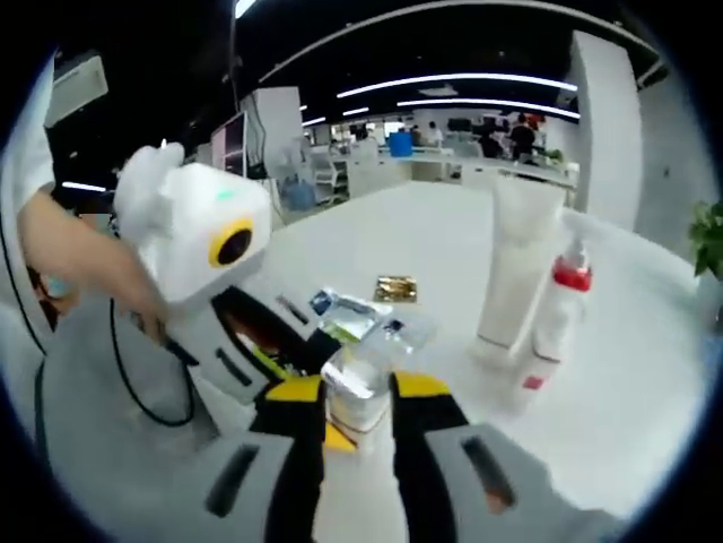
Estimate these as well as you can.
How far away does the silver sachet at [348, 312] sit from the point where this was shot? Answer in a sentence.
Seen from the camera, the silver sachet at [348, 312] lies at a depth of 32.3 centimeters.

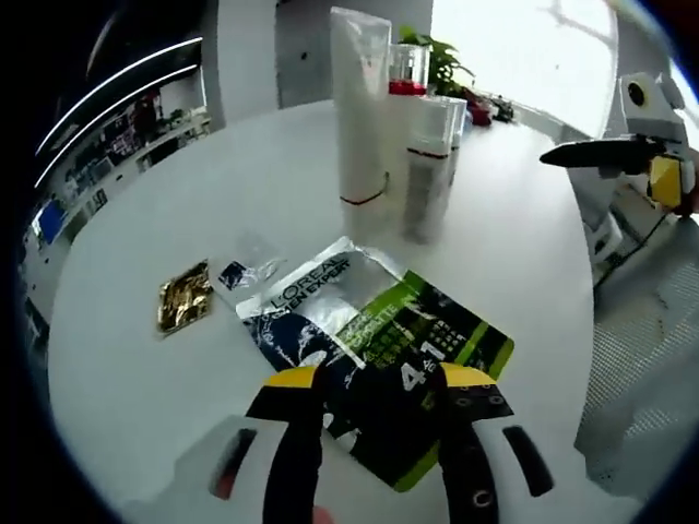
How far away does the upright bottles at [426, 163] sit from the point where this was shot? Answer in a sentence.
Seen from the camera, the upright bottles at [426, 163] lies at a depth of 14.5 centimeters.

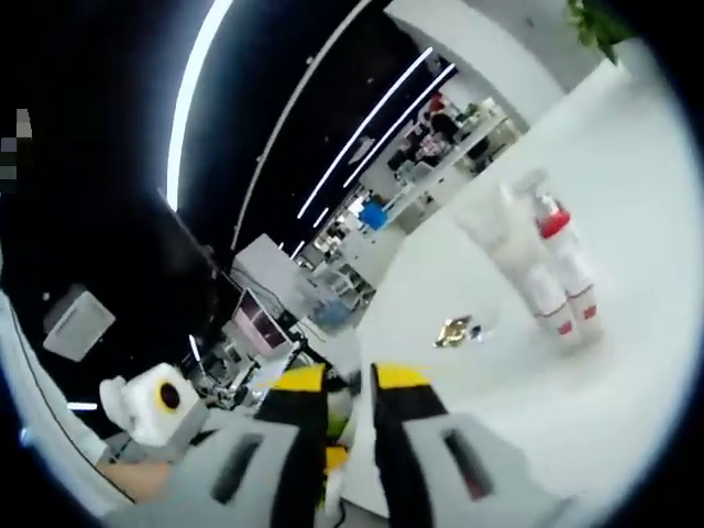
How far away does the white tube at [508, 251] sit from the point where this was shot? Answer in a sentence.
Seen from the camera, the white tube at [508, 251] lies at a depth of 17.7 centimeters.

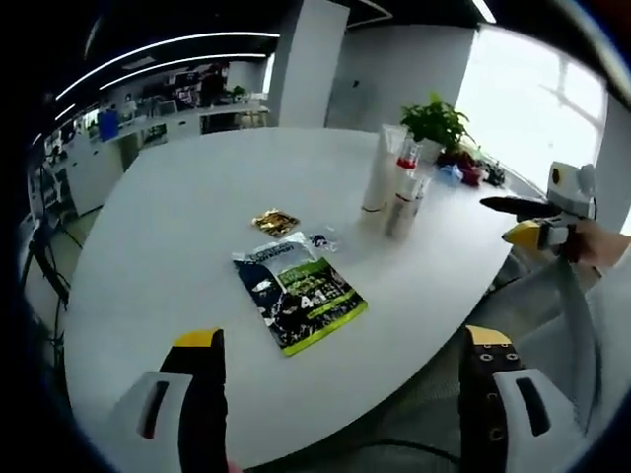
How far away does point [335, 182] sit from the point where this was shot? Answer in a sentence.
Seen from the camera, point [335, 182] lies at a depth of 51.7 centimeters.

